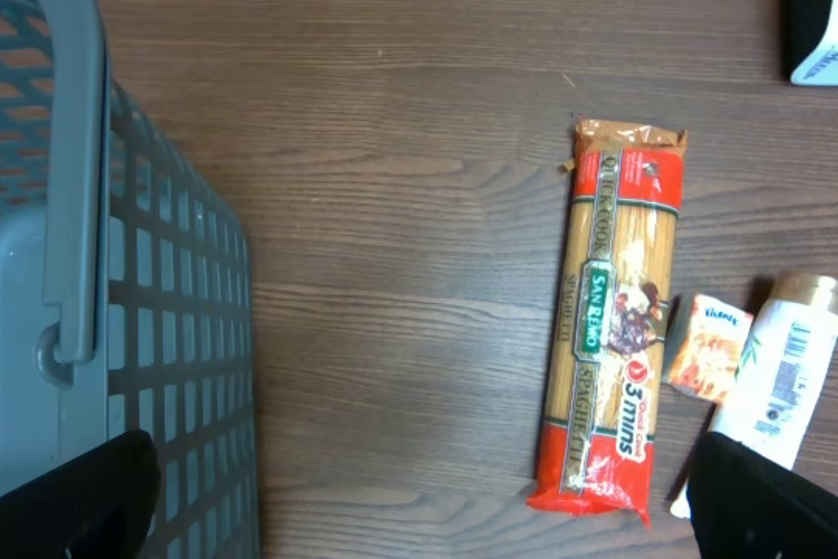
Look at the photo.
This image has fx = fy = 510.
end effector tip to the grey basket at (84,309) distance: 12.3 cm
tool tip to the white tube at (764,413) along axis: 22.4 cm
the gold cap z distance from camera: 37.1 cm
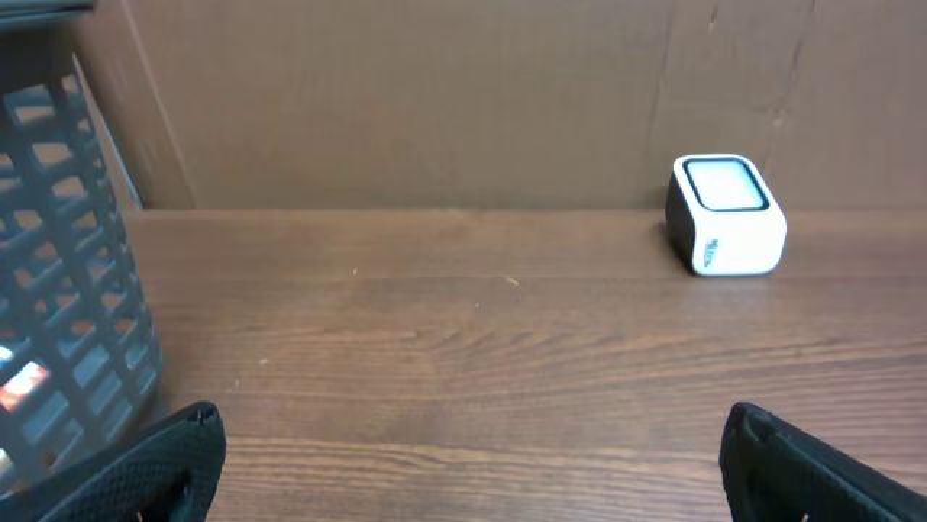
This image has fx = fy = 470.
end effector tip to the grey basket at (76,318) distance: 25.9 cm
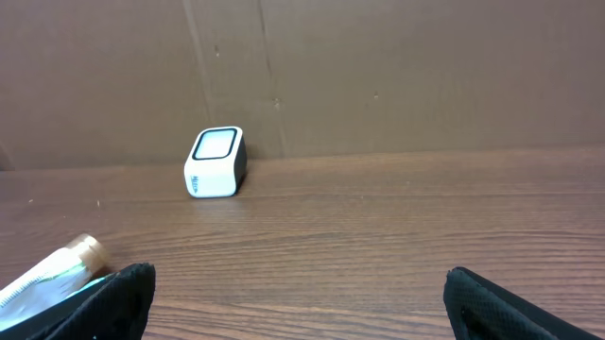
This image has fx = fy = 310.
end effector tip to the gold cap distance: 36.1 cm
